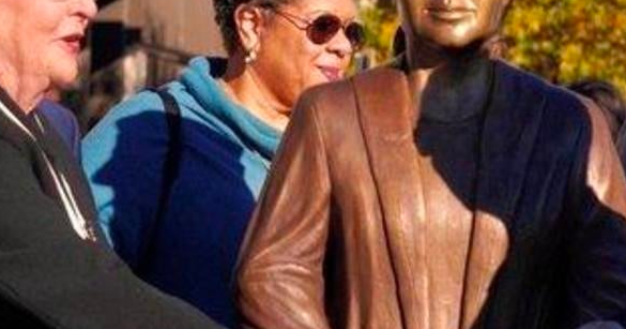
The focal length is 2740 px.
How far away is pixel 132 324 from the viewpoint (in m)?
5.14

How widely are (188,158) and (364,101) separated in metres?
1.32

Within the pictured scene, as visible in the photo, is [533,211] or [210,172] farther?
[210,172]

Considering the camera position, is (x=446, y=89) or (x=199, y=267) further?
(x=199, y=267)

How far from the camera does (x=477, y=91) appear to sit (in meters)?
5.74

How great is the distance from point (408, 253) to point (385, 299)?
0.35ft

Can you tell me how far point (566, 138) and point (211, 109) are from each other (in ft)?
5.25

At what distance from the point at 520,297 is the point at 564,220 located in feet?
0.63

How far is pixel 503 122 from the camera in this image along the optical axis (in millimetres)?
5722

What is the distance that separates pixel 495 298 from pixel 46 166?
100 centimetres

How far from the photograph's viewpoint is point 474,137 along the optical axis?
570cm

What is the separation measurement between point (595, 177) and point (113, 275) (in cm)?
115

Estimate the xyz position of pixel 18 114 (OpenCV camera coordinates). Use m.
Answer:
(-0.56, -0.10, 5.25)

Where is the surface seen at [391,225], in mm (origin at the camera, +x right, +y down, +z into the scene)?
(159, 124, 5593)

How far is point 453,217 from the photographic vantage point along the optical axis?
5606 millimetres

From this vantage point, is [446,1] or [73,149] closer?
[446,1]

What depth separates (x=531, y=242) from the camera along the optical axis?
5.63 meters

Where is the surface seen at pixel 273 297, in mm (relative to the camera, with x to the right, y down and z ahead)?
(-80, 269, 5579)

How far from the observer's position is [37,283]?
501 centimetres

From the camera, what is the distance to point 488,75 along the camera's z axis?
18.9 ft

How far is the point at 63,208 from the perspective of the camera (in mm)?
5218
